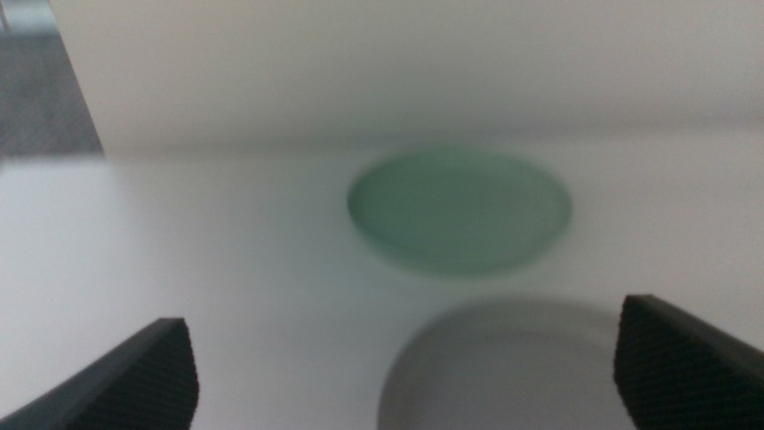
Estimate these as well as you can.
Q: Distance and direction, both horizontal and vertical, from the gripper's aim to the grey bowl at column 501, row 370?
A. left 68 mm and up 130 mm
B. right 68 mm and up 130 mm
C. left 68 mm and down 130 mm
D. right 68 mm and down 130 mm
A: D
Q: How far would my fingertips travel in a straight line to get to the mint green bowl at column 460, row 212?
A. 342 mm
B. 242 mm
C. 686 mm
D. 485 mm
A: A
Q: Along the direction of approach, how far does the grey bowl at column 501, row 370 lie ahead of the tips?
A. 115 mm
B. 79 mm
C. 54 mm
D. 168 mm
A: D
